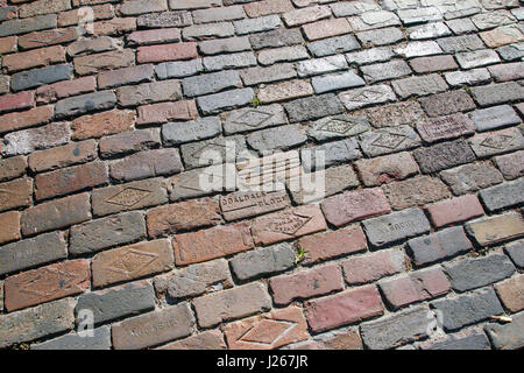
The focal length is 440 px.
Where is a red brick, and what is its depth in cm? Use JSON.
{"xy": [268, 330], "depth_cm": 110.3}
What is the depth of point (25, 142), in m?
1.33
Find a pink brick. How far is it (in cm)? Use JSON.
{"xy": [344, 308], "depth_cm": 112.6}
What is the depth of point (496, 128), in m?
1.40
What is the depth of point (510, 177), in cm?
131.1
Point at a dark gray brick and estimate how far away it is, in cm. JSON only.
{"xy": [118, 302], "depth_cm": 111.8}
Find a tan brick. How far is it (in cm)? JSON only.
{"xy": [47, 283], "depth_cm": 113.6}
